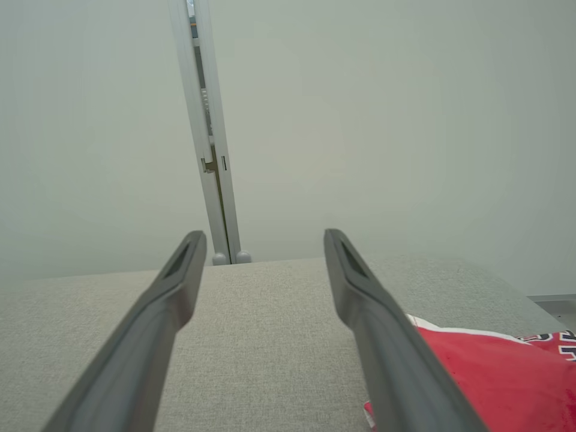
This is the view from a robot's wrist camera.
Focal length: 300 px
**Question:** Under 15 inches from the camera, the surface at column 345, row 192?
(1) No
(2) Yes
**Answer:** 1

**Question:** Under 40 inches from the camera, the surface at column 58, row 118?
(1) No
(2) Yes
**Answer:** 2

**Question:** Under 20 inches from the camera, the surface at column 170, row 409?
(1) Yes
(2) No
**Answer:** 1

